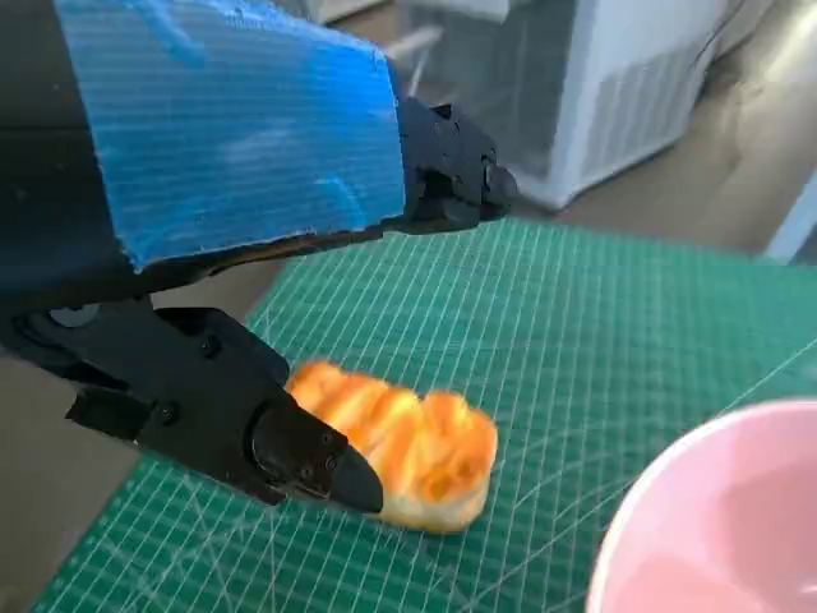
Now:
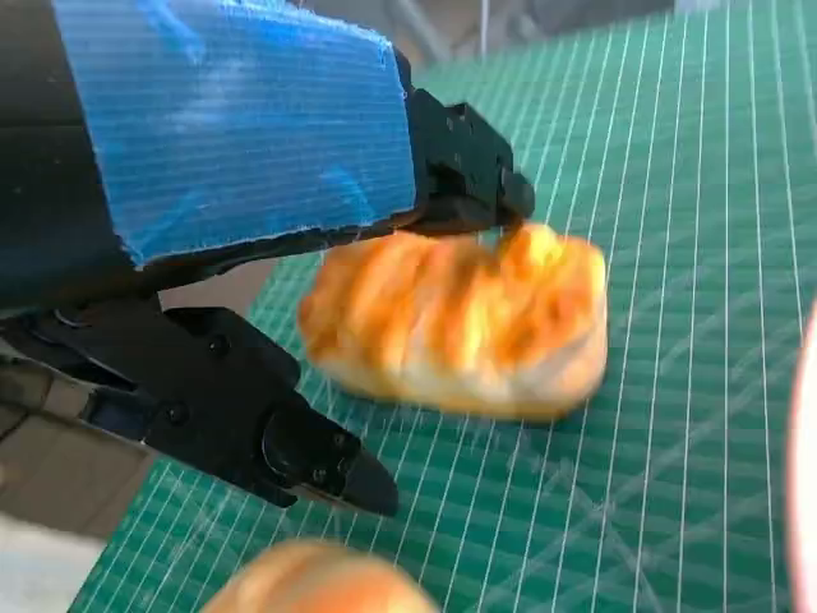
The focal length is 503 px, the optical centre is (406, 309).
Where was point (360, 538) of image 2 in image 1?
[292, 612]
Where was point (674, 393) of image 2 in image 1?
[523, 526]
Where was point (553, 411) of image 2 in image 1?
[446, 529]
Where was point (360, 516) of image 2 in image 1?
[295, 592]
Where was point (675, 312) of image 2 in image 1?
[531, 466]
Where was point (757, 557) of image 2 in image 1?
out of view
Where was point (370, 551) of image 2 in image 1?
out of view
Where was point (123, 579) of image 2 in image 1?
out of view
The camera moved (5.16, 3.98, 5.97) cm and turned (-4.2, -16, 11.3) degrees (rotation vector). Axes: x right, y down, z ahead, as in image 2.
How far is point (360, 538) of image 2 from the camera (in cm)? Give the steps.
Same point in image 1: (292, 612)
Lens distortion: small
Corrected for the turn = (292, 612) rotated by (4.2, 16, -11.3) degrees = (490, 564)
Parallax in x = 490 − 360 = 130 px
Pixels from centre = 490 − 406 = 84 px
Depth = (focal length × move right − pixels from centre × move ahead) / parallax = (503 × 5.16 − 84 × 5.97) / 130 = (2595.48 − 501.48) / 130 = 2094 / 130 = 16.1 cm
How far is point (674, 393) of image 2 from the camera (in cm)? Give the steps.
Same point in image 1: (523, 526)
Lens distortion: small
Corrected for the turn = (523, 526) rotated by (4.2, 16, -11.3) degrees = (722, 463)
Parallax in y = 463 − 393 = 70 px
Pixels from centre = 463 − 309 = 154 px
Depth = (focal length × move down − pixels from centre × move ahead) / parallax = (503 × 3.98 − 154 × 5.97) / 70 = (2001.94 − 919.38) / 70 = 1082.56 / 70 = 15.5 cm
